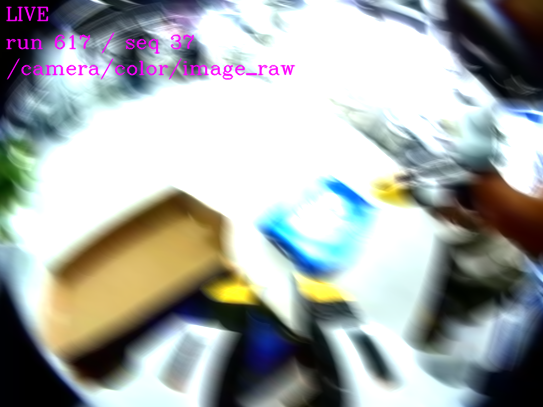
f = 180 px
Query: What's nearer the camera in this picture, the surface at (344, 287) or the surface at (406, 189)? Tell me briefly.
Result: Closer: the surface at (406, 189)
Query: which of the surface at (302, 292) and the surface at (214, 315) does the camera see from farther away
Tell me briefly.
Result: Farther: the surface at (302, 292)
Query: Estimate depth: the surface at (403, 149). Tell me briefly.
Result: The surface at (403, 149) sits about 158.0 centimetres away.
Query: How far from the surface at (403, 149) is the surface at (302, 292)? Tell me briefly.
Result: I'd say 212.6 centimetres.
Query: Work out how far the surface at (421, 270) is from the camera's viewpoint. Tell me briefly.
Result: It's 26.6 centimetres away.
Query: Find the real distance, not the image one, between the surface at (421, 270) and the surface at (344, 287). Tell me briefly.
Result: Around 20.4 centimetres.
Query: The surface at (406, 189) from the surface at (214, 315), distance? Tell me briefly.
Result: The distance is about 20.8 centimetres.
